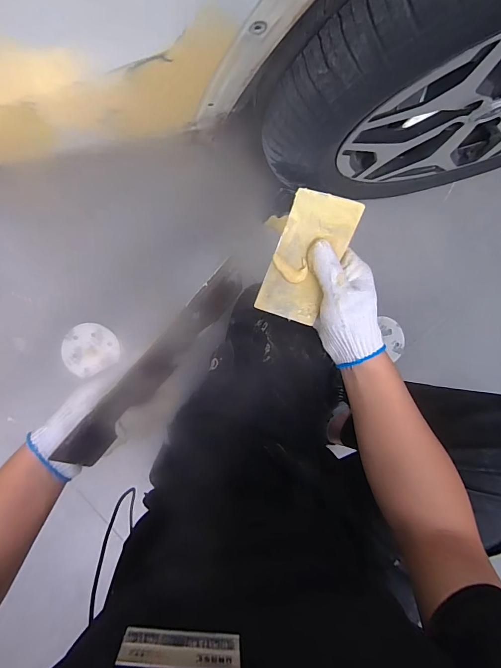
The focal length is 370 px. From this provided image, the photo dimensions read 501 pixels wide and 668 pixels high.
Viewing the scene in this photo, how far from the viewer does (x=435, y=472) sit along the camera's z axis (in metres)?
0.39

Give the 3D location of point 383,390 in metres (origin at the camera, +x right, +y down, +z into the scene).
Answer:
(0.146, 0.062, 0.403)

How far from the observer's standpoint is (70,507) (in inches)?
32.51

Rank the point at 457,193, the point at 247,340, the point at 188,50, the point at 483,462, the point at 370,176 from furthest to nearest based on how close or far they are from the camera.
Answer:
1. the point at 457,193
2. the point at 370,176
3. the point at 247,340
4. the point at 483,462
5. the point at 188,50

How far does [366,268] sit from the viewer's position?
1.297 ft

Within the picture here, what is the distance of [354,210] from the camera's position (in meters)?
0.38

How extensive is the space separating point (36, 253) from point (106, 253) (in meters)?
0.14

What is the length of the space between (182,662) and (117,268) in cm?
76.4

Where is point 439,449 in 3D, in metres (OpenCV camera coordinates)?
(0.210, 0.128, 0.407)

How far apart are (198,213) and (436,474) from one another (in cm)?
62.8

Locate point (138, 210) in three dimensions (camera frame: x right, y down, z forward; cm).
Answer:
(-24.0, -26.5, 78.7)

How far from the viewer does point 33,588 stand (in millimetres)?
759

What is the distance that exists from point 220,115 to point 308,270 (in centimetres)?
21.9

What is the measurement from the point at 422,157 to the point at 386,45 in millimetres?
401

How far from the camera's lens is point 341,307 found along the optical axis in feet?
1.24

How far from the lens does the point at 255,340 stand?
23.53 inches

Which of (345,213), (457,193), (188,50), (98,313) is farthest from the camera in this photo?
(457,193)

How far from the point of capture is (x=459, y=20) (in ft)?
1.09

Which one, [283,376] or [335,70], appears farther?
[283,376]

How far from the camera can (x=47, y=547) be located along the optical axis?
31.18 inches

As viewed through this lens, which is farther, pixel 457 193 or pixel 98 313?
pixel 457 193

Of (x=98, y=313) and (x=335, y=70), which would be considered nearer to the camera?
(x=335, y=70)

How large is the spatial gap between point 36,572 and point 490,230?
4.487 ft
